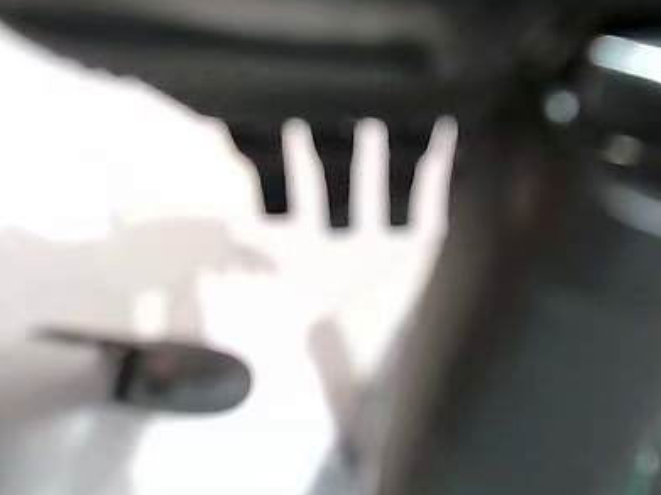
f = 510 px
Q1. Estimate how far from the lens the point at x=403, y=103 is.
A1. About 6.2 cm

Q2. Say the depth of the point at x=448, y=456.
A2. About 7.3 cm

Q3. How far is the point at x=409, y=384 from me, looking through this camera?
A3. About 7.9 cm

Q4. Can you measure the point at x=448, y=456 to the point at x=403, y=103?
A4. About 5.0 cm

